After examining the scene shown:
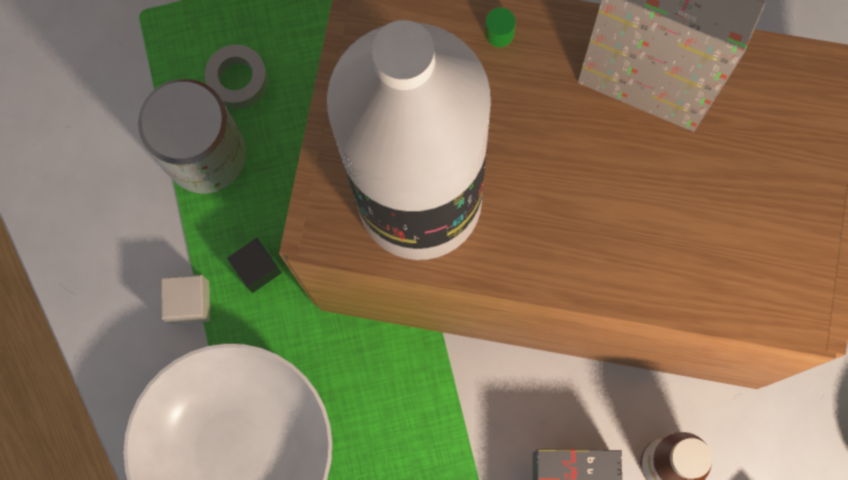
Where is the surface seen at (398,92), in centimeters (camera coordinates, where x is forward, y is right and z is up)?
(65.1, -1.3, 7.2)

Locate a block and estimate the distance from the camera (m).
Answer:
[254, 265], 1.145 m

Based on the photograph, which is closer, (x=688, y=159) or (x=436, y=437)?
(x=688, y=159)

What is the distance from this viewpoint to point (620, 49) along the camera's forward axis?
85.8 cm

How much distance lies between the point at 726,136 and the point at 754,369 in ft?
0.659

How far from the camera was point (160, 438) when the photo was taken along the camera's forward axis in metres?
1.134

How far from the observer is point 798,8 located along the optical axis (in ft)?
3.990

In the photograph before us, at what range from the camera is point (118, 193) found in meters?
1.196

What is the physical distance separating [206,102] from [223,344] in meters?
0.204

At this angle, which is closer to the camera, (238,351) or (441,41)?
(441,41)

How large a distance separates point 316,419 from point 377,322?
0.339 feet

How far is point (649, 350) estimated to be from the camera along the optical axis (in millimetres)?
1037

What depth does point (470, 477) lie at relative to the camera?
3.729 ft

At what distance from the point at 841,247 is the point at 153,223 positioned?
597 mm

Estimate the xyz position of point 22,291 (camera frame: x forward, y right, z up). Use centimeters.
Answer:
(196.5, -59.6, -7.6)

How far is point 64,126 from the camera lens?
1210 mm

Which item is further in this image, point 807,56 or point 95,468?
point 95,468

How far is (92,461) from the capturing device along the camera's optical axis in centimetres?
191.3
